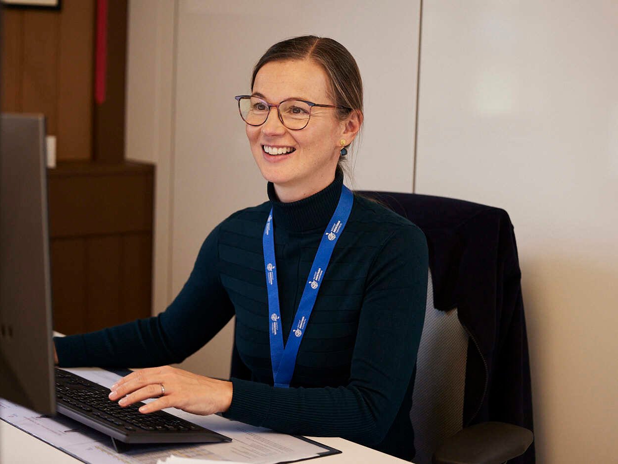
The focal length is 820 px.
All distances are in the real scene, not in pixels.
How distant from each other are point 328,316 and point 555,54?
40.0 inches

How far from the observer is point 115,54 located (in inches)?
131

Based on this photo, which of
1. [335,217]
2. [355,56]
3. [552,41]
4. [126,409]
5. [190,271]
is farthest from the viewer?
[190,271]

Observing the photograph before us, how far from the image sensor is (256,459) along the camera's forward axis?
1.12 m

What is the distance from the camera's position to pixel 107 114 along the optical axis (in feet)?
11.0

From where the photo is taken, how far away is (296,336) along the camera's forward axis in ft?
4.83

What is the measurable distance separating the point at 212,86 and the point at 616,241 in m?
1.59

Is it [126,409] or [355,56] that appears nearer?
[126,409]

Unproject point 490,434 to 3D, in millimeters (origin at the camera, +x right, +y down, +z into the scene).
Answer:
(304, 339, 1370)

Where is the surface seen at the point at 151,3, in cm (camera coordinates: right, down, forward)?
(-62, -89, 318)

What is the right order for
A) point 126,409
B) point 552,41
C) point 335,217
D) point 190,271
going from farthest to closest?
point 190,271 > point 552,41 > point 335,217 > point 126,409

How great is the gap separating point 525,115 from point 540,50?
6.5 inches

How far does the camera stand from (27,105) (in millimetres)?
3190

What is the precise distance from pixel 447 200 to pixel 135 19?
6.60ft

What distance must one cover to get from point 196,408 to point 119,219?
2100 millimetres

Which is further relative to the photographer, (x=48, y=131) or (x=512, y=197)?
(x=48, y=131)

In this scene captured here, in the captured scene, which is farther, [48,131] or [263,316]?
[48,131]

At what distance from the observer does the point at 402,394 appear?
4.51 feet

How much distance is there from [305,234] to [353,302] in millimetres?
172

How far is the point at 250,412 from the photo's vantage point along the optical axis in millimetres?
1241

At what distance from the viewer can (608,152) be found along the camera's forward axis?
196 cm

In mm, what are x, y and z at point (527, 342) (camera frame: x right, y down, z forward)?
(534, 269, 1996)

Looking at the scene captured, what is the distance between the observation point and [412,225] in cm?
152
